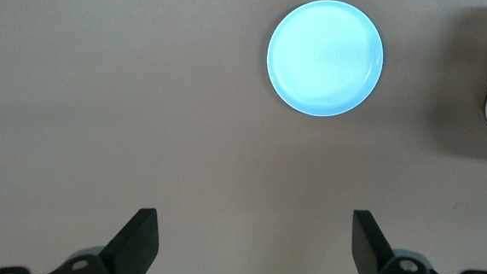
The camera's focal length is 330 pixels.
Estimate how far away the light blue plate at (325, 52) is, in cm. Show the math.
Real size ≈ 18.5 cm
Edge pixels: (324, 0), (324, 115)
Apparent size = 115 − 0 = 115 px
Depth = focal length × real size ÷ apparent size = 330 × 18.5 ÷ 115 = 53.1 cm
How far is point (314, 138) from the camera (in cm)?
58.1
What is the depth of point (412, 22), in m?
0.533
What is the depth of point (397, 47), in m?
0.542
